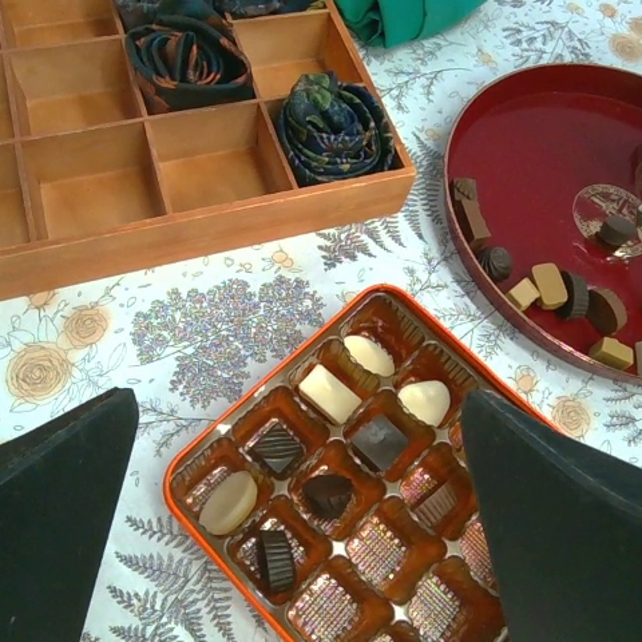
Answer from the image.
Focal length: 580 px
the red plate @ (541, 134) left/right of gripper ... right
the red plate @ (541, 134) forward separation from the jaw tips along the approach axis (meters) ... 0.37
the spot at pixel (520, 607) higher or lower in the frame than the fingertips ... lower
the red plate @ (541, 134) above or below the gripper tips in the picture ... above
